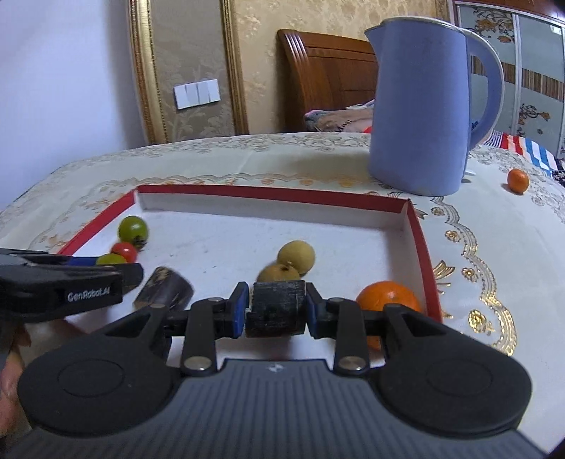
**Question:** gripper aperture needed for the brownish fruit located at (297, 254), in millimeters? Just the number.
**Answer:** 27

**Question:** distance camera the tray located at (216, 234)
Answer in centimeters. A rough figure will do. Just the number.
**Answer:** 26

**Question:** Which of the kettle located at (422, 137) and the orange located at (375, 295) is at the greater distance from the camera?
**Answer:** kettle

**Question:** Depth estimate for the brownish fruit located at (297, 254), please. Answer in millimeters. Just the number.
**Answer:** 195

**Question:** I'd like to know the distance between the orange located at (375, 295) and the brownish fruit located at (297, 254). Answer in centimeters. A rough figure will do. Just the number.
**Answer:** 7

